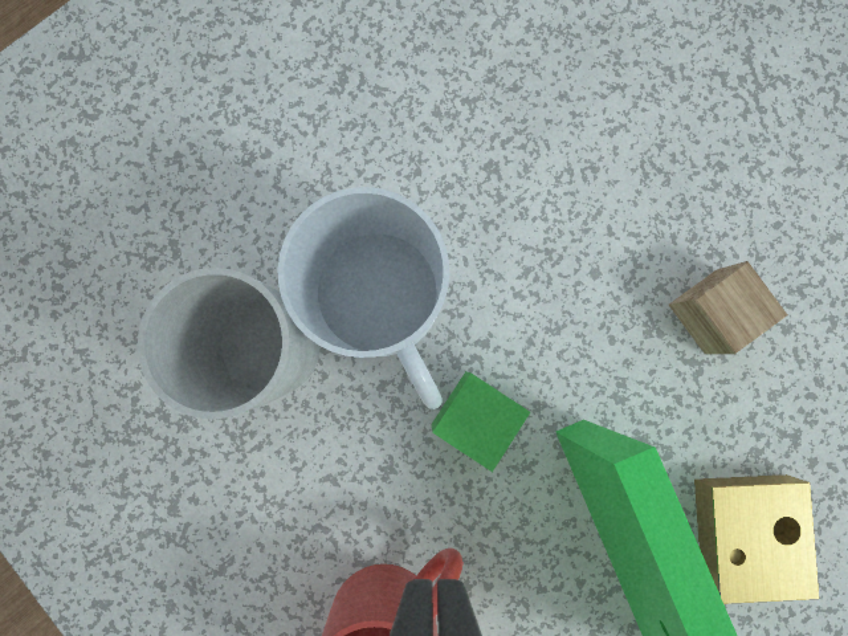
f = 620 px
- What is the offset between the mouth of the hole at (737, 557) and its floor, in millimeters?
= 5
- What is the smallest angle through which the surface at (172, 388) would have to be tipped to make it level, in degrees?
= 89
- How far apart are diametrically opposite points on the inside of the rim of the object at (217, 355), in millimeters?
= 63
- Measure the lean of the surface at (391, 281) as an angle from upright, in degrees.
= 90
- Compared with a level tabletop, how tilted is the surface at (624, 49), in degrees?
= 0
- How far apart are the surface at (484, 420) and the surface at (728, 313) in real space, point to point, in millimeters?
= 156
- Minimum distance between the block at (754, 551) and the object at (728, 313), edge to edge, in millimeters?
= 79
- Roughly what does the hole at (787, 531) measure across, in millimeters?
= 17
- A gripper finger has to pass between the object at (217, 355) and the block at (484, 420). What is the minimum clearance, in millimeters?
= 81
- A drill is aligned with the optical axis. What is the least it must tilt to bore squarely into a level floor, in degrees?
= 3
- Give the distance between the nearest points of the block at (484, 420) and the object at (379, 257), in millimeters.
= 8
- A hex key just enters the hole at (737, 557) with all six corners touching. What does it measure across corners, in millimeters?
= 10
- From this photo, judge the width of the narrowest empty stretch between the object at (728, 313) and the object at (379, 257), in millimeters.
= 147
